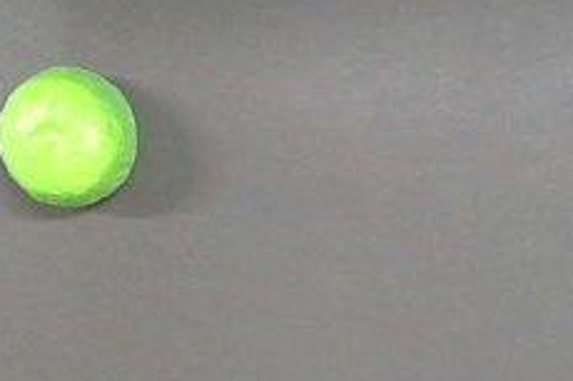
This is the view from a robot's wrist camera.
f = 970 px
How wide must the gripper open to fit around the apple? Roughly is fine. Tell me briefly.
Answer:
The apple: about 0.08 m.
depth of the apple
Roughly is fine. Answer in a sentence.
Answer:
That's 0.50 m.
